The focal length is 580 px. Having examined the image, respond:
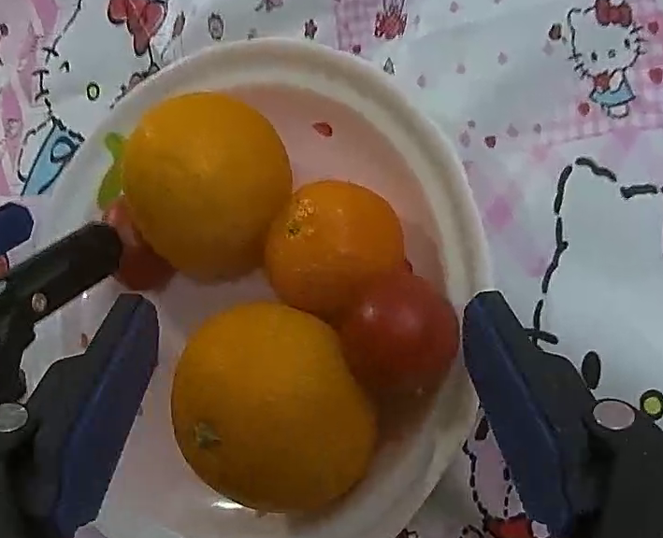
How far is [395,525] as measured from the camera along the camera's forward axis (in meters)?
0.149

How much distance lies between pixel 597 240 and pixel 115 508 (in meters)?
0.193

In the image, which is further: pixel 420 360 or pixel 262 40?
pixel 262 40

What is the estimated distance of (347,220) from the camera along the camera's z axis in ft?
0.539

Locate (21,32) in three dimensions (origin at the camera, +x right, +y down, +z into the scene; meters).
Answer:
(-0.191, -0.138, 0.294)

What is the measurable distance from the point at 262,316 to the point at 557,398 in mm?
91

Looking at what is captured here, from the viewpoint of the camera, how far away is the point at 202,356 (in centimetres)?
15.6

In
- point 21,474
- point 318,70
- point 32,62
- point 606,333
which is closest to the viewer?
point 21,474

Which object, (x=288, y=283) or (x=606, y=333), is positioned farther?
(x=288, y=283)

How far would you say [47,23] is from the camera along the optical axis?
28.6 centimetres

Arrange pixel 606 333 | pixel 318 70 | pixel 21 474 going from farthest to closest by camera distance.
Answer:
pixel 318 70, pixel 606 333, pixel 21 474

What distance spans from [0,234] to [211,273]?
0.103m

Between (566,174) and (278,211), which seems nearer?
(566,174)

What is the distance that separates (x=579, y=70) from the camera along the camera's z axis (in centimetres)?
15.3

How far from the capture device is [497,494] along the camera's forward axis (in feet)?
0.498

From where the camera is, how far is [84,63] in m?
0.268

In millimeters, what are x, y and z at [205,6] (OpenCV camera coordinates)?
(-53, -109, 219)

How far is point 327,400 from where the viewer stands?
14.7cm

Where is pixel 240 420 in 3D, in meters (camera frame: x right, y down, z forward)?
(-0.023, 0.040, 0.144)

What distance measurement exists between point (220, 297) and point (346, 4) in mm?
121

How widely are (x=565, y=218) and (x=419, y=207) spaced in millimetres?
43

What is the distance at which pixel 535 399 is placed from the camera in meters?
0.088

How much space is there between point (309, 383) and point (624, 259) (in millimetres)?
89
